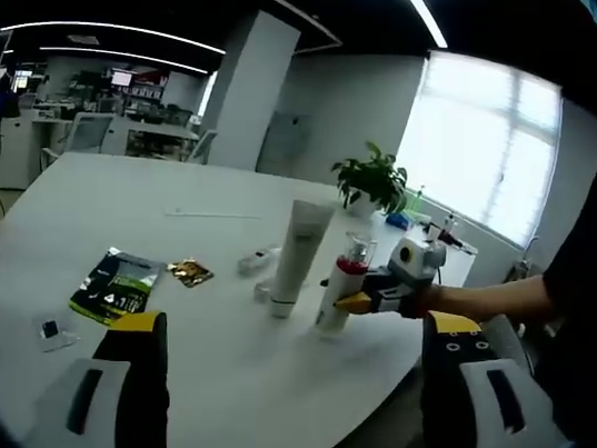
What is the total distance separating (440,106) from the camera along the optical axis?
204.2cm

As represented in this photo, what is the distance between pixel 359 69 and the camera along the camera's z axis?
272.0 cm

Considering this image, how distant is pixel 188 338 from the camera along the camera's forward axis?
25.3 cm

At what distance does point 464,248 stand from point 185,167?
5.603 ft

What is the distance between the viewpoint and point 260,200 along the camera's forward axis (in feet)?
2.883

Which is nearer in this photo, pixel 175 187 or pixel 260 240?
pixel 260 240

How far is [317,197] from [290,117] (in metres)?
2.765

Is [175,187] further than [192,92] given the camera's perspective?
No

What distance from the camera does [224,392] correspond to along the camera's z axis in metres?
0.202

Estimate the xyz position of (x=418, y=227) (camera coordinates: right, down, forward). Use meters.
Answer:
(0.809, 0.031, 1.443)

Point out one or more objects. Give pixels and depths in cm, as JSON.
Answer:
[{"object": "desk", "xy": [214, 387], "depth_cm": 20.4}, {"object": "pump bottle", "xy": [337, 292], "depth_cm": 31.2}, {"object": "tube", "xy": [297, 257], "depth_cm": 31.4}]

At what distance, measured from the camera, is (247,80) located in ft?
8.395

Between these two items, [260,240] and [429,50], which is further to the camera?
[429,50]

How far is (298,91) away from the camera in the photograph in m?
3.522

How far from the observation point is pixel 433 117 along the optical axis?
2.128 metres

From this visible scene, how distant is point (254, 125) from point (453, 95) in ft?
8.398

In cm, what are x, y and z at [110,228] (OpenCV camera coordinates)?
(-39.3, 1.6, 37.8)

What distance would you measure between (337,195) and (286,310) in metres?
1.231
